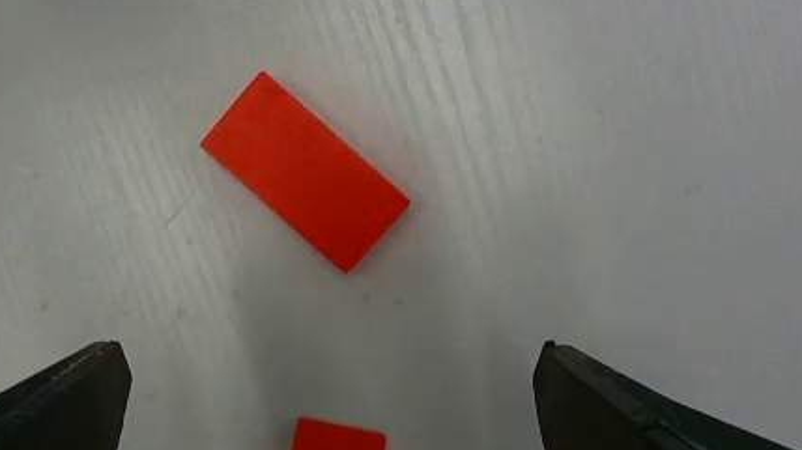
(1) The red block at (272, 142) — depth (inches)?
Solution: 7.2 inches.
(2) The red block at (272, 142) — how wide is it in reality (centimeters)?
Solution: 2.4 centimeters.
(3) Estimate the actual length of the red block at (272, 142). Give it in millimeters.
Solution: 49 millimeters.
